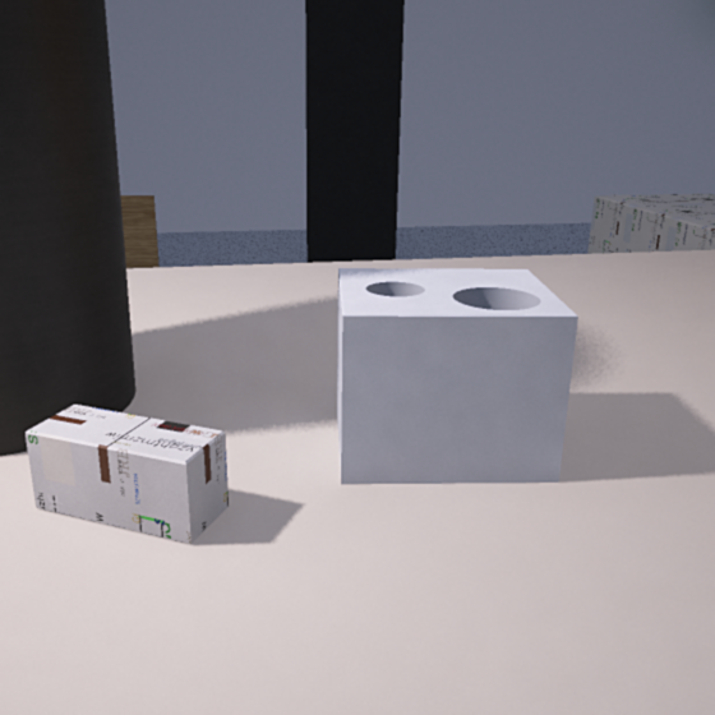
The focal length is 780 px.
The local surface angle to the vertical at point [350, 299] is 90 degrees.
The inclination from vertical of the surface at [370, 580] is 90 degrees.
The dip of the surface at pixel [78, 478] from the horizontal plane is 90 degrees.
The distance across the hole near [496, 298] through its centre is 36 mm.
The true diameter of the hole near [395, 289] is 25 mm.
